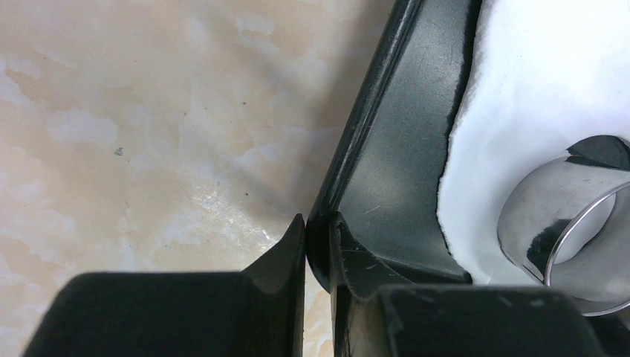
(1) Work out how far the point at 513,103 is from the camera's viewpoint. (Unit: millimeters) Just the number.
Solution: 143
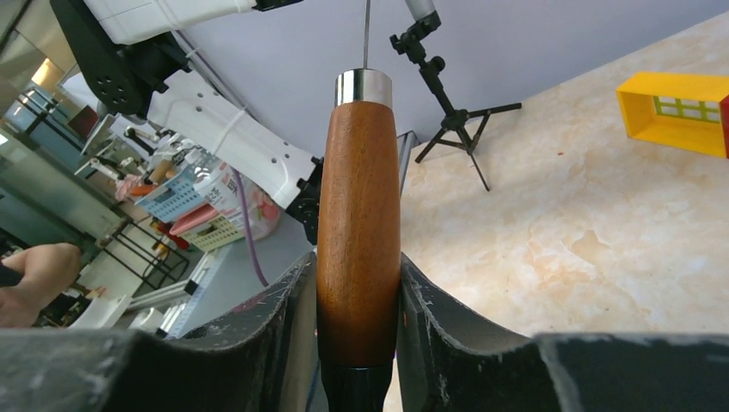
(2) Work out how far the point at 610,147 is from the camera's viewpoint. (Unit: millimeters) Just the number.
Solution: 421
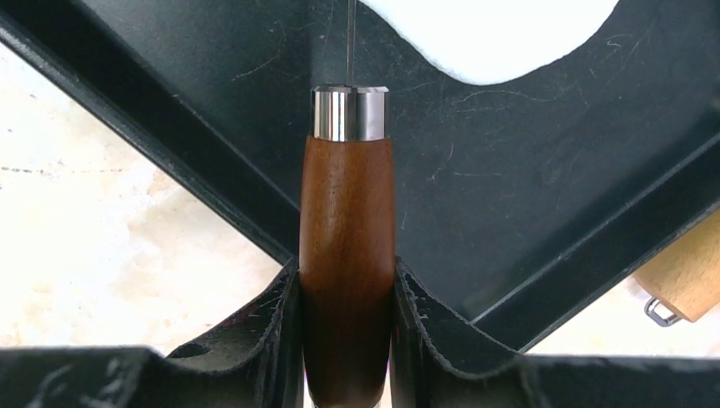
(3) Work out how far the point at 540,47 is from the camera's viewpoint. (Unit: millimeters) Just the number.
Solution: 165
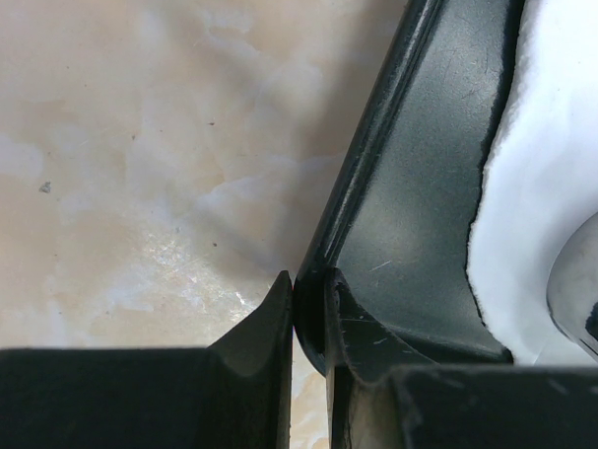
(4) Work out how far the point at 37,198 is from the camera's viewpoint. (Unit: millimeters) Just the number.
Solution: 138
